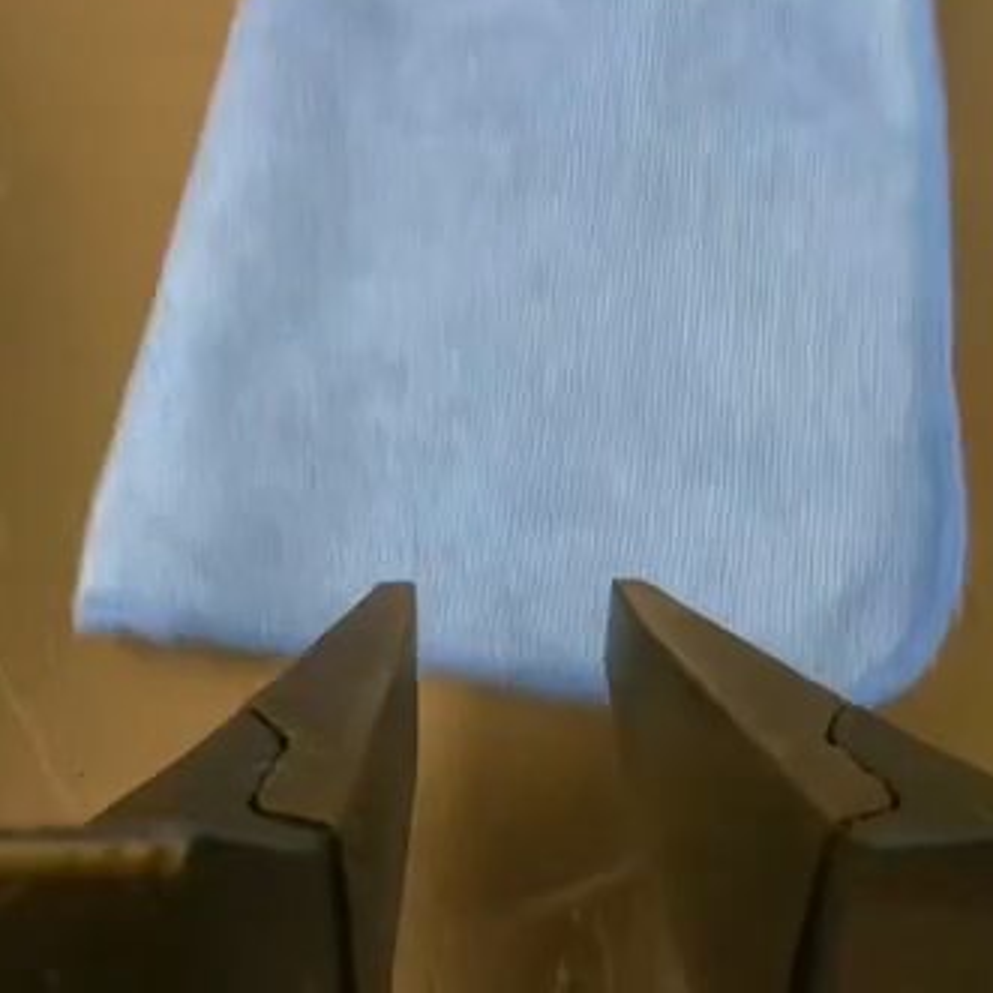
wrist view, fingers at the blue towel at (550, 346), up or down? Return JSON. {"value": "up"}
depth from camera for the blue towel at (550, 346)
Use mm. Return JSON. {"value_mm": 176}
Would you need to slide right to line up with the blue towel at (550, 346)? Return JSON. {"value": true}
